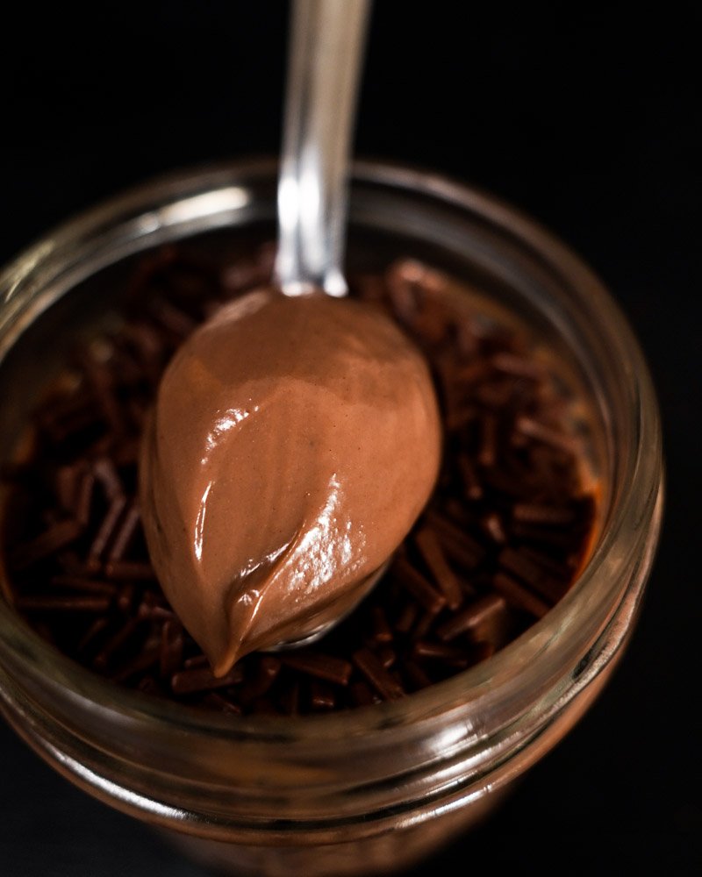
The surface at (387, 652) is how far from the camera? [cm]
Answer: 20.2 cm, roughly.
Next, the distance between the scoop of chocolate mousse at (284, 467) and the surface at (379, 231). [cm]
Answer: Just about 7.3 cm.
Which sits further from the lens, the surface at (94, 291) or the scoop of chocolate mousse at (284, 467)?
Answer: Looks like the surface at (94, 291).
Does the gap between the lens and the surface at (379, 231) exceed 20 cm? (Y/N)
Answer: Y
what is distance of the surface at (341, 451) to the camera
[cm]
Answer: The camera is 20.0 cm from the surface at (341, 451).
